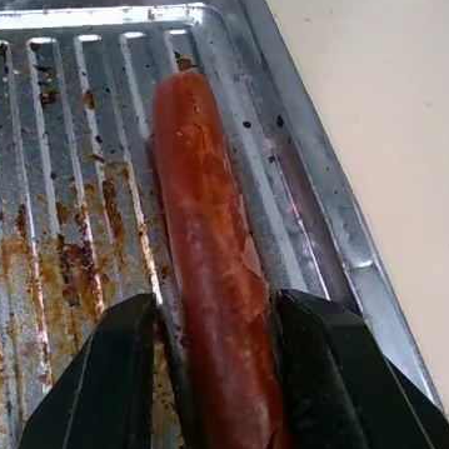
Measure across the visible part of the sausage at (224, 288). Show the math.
True size: about 1.6 cm
Edges: (180, 296), (265, 281)
Size in pixels = sqrt((265 - 180)^2 + (296 - 281)^2) = 86 px
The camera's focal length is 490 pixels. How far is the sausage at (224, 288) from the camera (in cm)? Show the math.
Depth = focal length * true size / size in pixels = 490 * 1.6 / 86 = 9.1 cm
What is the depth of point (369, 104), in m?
0.139
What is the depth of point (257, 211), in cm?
12.2
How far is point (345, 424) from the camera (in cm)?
6.5
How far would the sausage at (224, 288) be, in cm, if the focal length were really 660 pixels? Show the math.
Depth = focal length * true size / size in pixels = 660 * 1.6 / 86 = 12.3 cm
